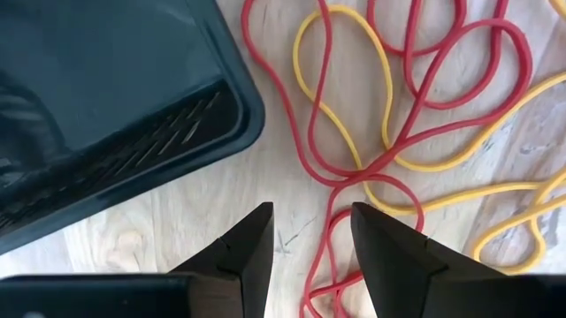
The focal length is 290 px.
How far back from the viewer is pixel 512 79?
10.8cm

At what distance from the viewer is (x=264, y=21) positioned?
10.8 cm

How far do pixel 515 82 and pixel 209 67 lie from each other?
4.68 inches

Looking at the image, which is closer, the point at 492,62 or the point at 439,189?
the point at 492,62

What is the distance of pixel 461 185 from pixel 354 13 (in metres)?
0.086

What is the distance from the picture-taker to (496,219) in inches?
5.17

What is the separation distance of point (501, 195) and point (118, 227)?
18.5cm

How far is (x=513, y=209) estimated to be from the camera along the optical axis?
129 millimetres

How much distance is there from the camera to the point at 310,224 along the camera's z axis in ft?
0.453

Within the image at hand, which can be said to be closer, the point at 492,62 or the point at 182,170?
the point at 182,170

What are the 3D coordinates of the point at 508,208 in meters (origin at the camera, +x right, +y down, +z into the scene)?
(0.101, 0.021, 0.128)

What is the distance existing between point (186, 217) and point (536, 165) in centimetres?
15.9

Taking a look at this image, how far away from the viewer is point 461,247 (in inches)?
5.45

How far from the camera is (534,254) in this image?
0.448 ft

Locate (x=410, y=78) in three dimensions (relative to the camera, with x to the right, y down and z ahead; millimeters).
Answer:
(48, -32, 108)

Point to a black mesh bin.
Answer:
(107, 105)

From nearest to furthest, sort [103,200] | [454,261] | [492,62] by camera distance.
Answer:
[454,261]
[103,200]
[492,62]

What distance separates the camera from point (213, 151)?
0.239 feet
